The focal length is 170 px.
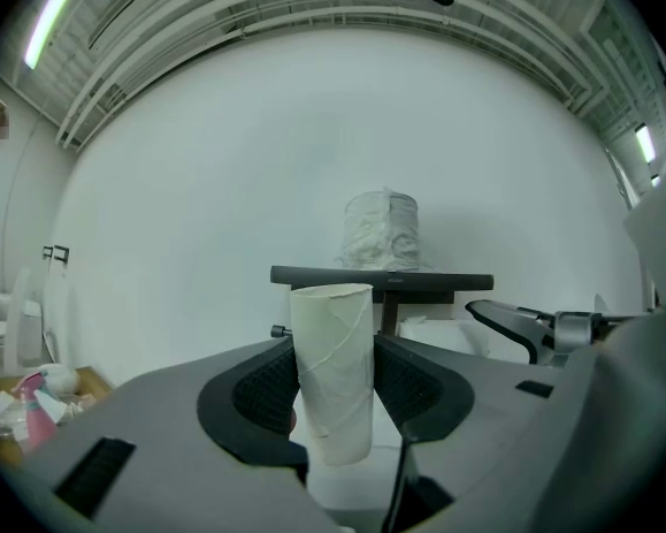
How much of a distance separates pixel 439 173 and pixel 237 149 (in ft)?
1.67

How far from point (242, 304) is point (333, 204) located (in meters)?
0.27

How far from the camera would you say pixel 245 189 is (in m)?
0.35

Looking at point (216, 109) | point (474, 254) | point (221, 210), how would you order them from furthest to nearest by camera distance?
point (216, 109) > point (221, 210) > point (474, 254)

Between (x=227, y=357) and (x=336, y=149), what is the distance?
41.8cm

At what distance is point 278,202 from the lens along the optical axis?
33.6cm

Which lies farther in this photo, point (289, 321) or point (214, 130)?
point (214, 130)

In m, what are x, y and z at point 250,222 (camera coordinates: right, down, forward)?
(-0.173, -0.090, 0.337)

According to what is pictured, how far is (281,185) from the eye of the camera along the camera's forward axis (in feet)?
1.12

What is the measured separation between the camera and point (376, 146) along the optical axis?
0.34 meters

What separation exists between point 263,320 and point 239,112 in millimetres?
629

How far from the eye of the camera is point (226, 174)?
14.09 inches

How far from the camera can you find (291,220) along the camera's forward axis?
0.33 m

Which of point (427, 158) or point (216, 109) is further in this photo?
point (216, 109)

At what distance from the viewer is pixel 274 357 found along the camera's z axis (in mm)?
73

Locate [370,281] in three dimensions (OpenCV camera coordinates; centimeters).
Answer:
(4.0, 1.6, 18.3)

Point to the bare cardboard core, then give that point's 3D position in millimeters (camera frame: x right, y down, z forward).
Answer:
[331, 371], at (-1, 52, 80)

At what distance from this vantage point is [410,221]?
19.4 cm
